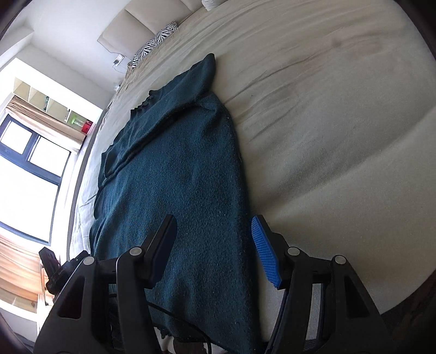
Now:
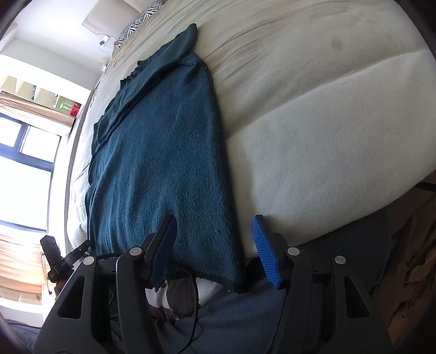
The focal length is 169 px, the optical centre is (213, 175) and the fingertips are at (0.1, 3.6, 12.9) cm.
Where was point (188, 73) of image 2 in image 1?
[208, 121]
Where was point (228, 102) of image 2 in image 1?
[258, 174]
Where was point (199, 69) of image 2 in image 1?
[221, 118]
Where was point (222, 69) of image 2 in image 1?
[248, 121]
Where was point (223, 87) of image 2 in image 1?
[251, 149]
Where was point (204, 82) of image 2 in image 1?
[227, 138]
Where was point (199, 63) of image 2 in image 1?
[221, 110]
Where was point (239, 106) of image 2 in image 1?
[271, 182]
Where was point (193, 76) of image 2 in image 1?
[214, 127]
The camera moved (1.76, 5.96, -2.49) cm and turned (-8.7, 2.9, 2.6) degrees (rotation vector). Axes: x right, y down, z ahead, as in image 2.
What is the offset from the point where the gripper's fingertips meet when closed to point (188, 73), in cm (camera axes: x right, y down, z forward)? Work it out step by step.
Same point in image 1: (208, 121)
Lens distortion: too large to triangulate
Depth ~ 23.5 cm
Right of the camera ~ -4.0 cm
Down from the camera ~ -16.7 cm
From the fingertips = (right, down, depth) - fingertips = (-4.0, -16.7, 23.5) - (0.1, 3.6, 12.9) = (-4.1, -20.3, 10.6) cm
Between the fingers? no
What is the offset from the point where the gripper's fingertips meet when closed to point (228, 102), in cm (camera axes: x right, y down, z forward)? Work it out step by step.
Same point in image 1: (258, 174)
Lens distortion: too large to triangulate
Depth ~ 19.2 cm
Right of the camera ~ 1.8 cm
Down from the camera ~ -9.0 cm
From the fingertips = (right, down, depth) - fingertips = (1.8, -9.0, 19.2) - (0.1, 3.6, 12.9) = (1.7, -12.6, 6.3) cm
Between the fingers? no
